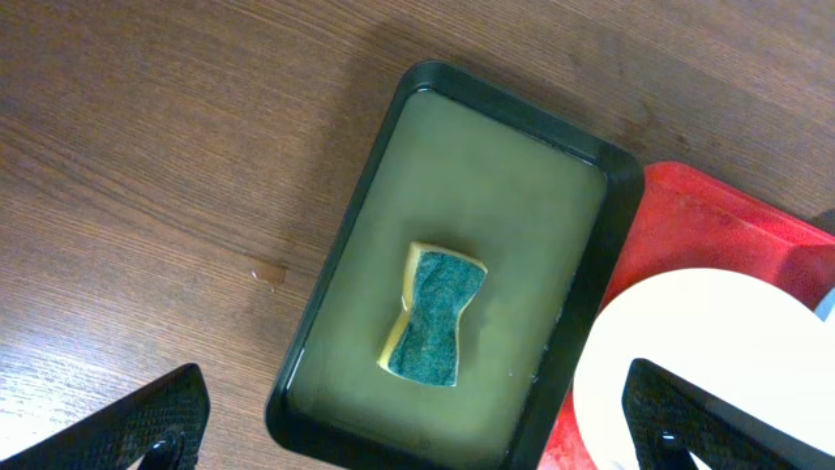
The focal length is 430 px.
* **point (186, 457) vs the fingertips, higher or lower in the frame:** Lower.
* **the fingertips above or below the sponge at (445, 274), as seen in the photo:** Below.
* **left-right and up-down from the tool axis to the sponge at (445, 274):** 2 centimetres right and 8 centimetres down.
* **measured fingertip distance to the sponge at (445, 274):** 19 centimetres.
